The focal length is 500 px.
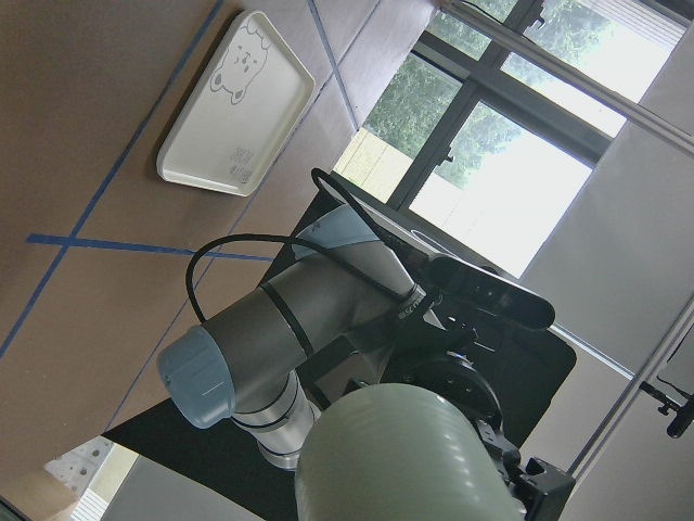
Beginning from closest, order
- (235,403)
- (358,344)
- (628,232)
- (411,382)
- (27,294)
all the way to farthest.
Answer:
1. (411,382)
2. (235,403)
3. (358,344)
4. (27,294)
5. (628,232)

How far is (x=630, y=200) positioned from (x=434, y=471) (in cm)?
246.8

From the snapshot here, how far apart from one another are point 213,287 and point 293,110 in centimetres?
38.7

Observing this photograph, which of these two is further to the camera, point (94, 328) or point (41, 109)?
point (94, 328)

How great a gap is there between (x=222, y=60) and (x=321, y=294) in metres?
0.304

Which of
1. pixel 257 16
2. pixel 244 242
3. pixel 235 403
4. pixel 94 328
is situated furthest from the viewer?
pixel 244 242

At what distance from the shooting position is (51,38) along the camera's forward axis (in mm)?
364

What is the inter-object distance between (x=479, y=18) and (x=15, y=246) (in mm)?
1162

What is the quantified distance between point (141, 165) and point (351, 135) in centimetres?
77.9

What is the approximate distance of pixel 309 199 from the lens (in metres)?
1.271

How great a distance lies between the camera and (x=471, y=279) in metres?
0.384

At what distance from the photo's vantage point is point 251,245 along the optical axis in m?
1.065

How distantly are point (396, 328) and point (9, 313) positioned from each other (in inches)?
15.18

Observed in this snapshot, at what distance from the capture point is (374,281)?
45.5cm

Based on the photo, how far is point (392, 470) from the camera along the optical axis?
0.710ft

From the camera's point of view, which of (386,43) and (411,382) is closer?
(411,382)

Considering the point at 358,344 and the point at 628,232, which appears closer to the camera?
the point at 358,344

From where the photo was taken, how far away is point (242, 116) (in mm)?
692

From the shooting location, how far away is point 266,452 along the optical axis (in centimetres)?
54.5

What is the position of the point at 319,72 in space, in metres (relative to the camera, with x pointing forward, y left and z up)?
(0.844, 0.047, 0.320)

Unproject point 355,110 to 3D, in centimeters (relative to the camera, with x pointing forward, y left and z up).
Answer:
(116.1, -1.7, 35.3)

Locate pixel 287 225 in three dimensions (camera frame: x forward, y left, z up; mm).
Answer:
(1238, 146, 94)

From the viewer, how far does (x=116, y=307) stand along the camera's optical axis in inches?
27.57
